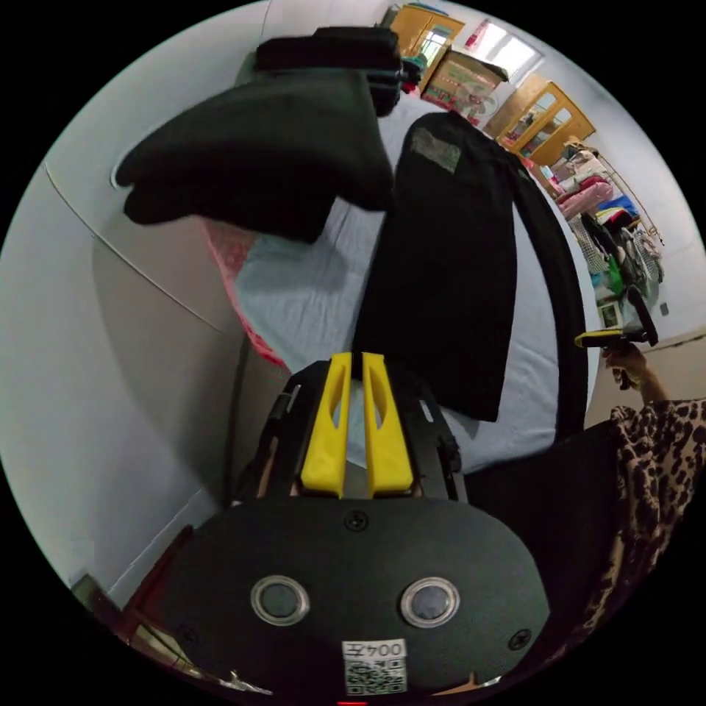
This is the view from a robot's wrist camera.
Estimate depth: the pants seen at (448, 272).

The depth of the pants seen at (448, 272) is 254 mm.

Check if the spot at pixel (329, 228) is closer to camera than the spot at pixel (396, 424).

nope

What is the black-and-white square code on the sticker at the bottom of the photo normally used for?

Being scanned to read information

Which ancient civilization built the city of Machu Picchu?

Machu Picchu was built by the Inca civilization.

Verify: the spot at pixel (503, 404) has smaller depth from the camera than the spot at pixel (277, 323).

nope

What distance is the spot at pixel (363, 326) from the camera at?

The distance from the camera to the spot at pixel (363, 326) is 225 mm.

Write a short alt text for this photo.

A fisheye view of a gripper with yellow fingers in front of dark clothes laid out on a pale blue sheet in a bedroom.

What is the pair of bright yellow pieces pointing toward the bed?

They are the fingers of a gripper.

